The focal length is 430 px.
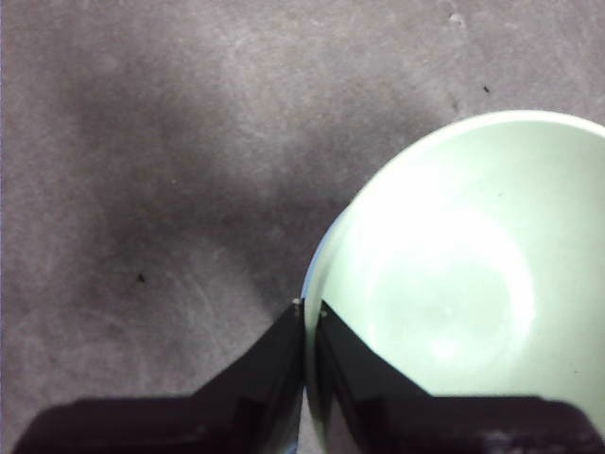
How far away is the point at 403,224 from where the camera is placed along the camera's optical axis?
154mm

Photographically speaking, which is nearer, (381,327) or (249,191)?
(381,327)

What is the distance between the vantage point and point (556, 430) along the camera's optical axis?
0.05 m

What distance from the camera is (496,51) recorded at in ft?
0.88

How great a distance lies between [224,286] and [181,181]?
56 mm

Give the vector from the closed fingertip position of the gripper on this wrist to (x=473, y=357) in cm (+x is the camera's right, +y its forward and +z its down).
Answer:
(6.3, 3.3, 2.3)

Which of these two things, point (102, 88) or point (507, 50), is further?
point (507, 50)

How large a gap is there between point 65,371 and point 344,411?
0.501ft

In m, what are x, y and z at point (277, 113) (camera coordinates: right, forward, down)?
(-0.017, 0.229, -0.061)

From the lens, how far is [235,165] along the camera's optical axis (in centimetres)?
21.8

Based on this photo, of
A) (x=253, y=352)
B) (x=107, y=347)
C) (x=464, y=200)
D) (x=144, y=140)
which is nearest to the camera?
(x=253, y=352)

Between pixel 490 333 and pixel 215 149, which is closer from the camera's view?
pixel 490 333

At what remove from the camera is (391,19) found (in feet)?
0.84

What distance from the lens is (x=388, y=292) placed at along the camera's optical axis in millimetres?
159

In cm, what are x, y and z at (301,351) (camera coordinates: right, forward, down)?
(-0.2, 11.4, 3.3)

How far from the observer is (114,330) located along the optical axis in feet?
0.62

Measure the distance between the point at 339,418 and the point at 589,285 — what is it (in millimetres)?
121

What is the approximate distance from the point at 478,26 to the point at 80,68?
0.23m

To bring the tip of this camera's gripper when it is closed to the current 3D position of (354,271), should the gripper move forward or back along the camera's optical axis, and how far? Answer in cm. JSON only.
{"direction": "forward", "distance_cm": 1.8}

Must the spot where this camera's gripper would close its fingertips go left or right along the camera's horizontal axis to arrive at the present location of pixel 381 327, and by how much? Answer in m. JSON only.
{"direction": "right", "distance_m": 0.026}

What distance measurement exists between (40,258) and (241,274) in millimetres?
88

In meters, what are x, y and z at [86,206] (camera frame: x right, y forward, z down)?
(-0.103, 0.199, -0.010)

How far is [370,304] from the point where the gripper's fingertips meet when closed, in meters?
0.03

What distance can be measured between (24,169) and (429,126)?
0.21 m

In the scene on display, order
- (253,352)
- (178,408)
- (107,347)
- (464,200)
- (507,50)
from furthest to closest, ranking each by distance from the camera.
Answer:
(507,50) → (107,347) → (464,200) → (253,352) → (178,408)

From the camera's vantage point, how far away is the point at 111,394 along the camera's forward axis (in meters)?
0.19

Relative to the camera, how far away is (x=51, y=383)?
0.18 metres
